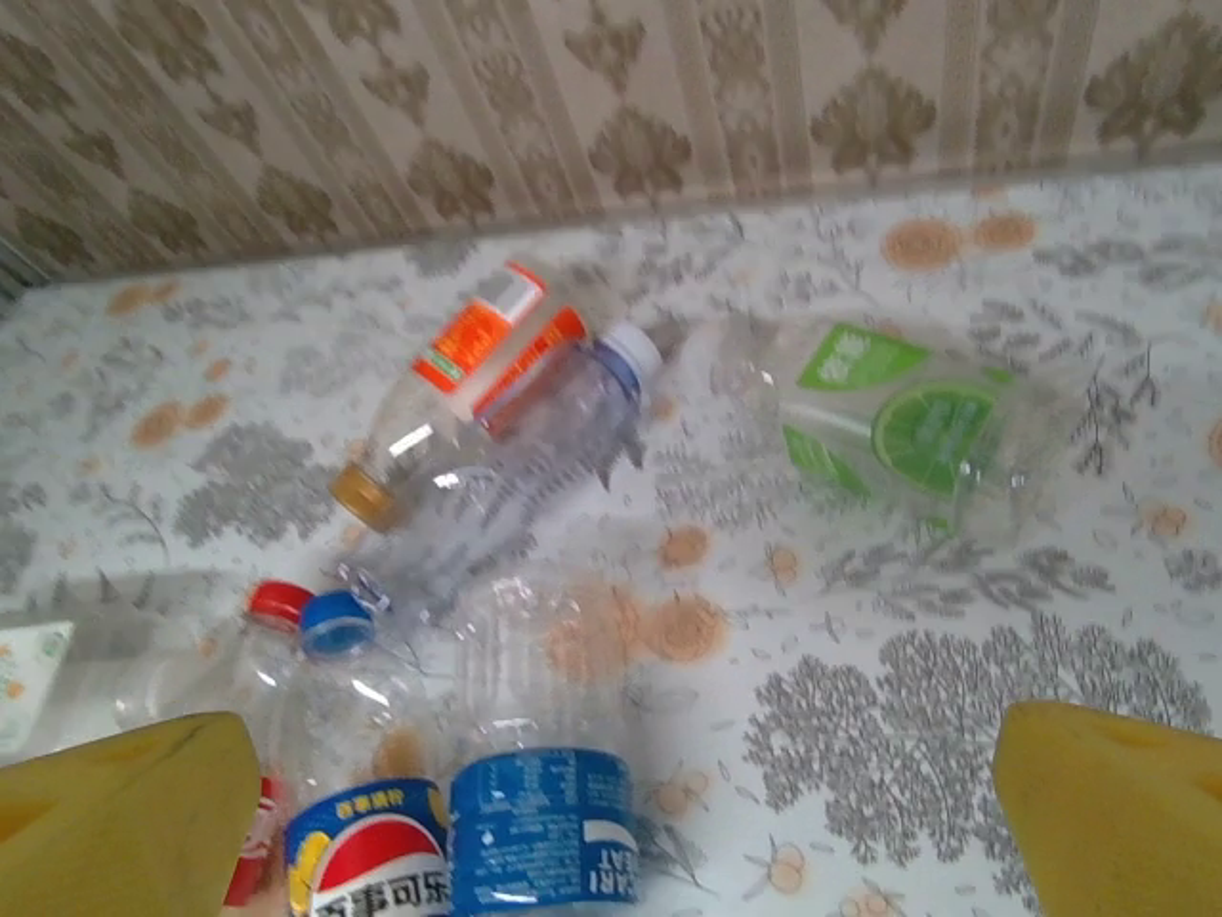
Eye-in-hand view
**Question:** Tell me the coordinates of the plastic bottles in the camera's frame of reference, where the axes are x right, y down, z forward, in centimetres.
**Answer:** (-5.4, -5.1, 36.8)

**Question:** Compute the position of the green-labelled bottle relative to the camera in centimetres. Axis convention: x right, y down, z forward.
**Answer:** (10.2, -1.2, 28.0)

